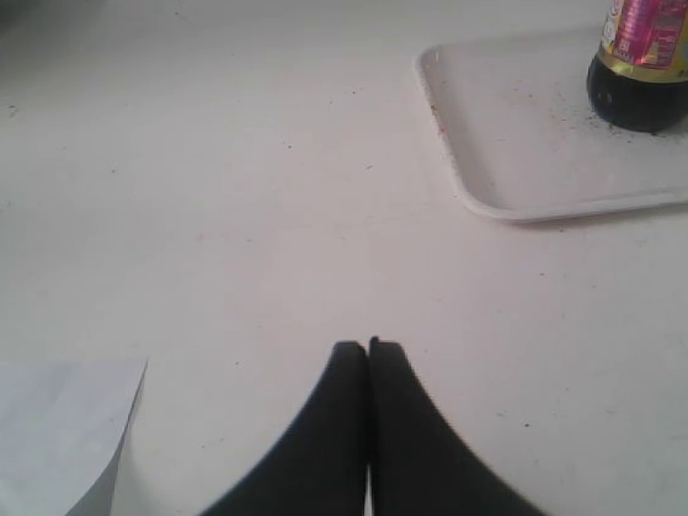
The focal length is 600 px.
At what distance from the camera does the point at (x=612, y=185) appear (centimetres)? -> roughly 33.7 centimetres
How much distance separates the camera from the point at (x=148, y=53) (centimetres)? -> roughly 48.3 centimetres
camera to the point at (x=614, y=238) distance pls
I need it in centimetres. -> roughly 31.2 centimetres
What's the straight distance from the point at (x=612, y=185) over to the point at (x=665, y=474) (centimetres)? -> roughly 16.5 centimetres
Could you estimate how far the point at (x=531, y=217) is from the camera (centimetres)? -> roughly 31.5 centimetres
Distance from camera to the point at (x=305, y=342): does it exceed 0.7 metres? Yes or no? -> no
